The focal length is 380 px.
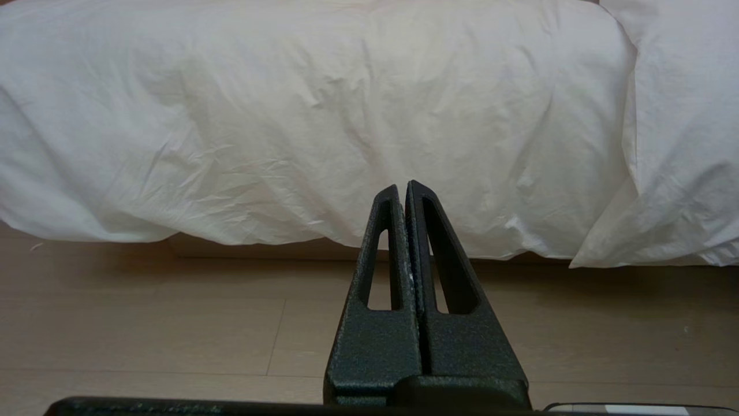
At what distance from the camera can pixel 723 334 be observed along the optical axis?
0.82 m

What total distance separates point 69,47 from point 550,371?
1094mm

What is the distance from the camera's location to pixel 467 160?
65.3 cm

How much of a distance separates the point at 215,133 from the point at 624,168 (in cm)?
70.9

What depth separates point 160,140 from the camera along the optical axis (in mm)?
658

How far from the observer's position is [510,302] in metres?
0.90

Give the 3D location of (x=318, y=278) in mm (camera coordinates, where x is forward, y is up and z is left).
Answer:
(959, -166, 132)

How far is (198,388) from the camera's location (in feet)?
2.48

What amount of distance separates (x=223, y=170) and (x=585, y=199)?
65.4 centimetres

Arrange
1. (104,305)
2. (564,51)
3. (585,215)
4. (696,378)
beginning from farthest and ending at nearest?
(104,305)
(696,378)
(585,215)
(564,51)

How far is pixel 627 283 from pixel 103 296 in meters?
1.31

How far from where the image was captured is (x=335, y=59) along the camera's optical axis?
24.95 inches

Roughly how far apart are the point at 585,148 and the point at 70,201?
0.93m

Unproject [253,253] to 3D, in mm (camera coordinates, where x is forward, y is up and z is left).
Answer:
(1009, -108, 316)

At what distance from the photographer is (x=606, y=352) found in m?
0.80

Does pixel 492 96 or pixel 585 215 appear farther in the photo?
pixel 585 215

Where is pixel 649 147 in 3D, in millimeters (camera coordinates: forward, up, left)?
(561, 98, -419)

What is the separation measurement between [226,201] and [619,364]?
864 mm

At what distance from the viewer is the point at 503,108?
2.065ft

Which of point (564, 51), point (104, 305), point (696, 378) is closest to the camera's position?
point (564, 51)

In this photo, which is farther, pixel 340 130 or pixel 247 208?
pixel 247 208

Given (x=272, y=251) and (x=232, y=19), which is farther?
(x=272, y=251)

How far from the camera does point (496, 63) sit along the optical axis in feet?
2.06
